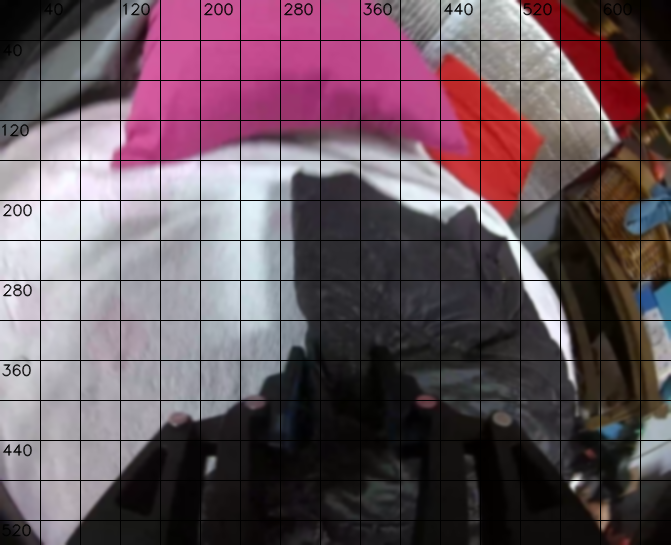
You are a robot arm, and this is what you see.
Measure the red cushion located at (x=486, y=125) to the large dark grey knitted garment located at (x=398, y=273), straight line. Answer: 24.7 in
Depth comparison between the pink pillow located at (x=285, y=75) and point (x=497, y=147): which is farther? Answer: Point (x=497, y=147)
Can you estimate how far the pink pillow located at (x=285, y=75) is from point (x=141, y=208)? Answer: 5.8 in
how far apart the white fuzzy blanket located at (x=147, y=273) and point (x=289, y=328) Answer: 3.9 in
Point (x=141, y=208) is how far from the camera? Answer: 5.5 in
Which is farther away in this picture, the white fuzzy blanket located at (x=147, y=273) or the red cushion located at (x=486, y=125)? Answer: The red cushion
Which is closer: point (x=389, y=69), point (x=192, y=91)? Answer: Point (x=192, y=91)
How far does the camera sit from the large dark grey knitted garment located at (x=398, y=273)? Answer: 6.7 in
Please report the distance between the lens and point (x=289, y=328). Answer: 6.3 in
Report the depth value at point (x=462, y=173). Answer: 19.6 in
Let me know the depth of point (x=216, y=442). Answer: 2.5 in
